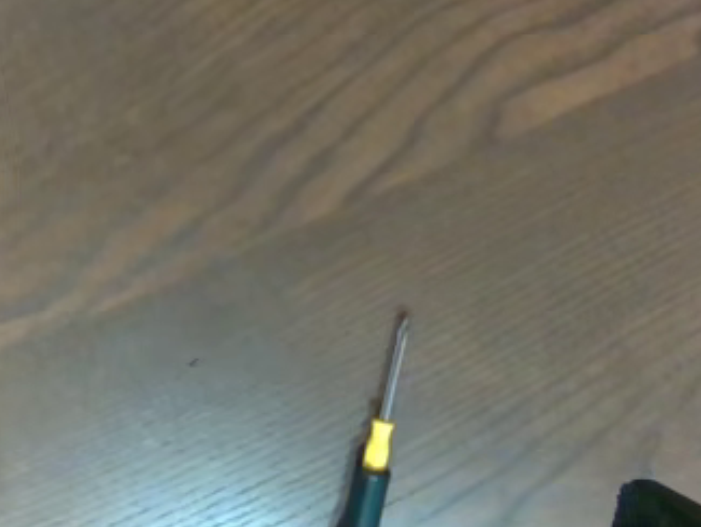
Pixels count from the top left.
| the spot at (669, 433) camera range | 355 mm. |
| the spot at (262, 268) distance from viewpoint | 344 mm. |
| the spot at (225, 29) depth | 339 mm. |
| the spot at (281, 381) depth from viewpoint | 346 mm. |
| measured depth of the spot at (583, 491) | 354 mm. |
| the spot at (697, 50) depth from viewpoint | 349 mm. |
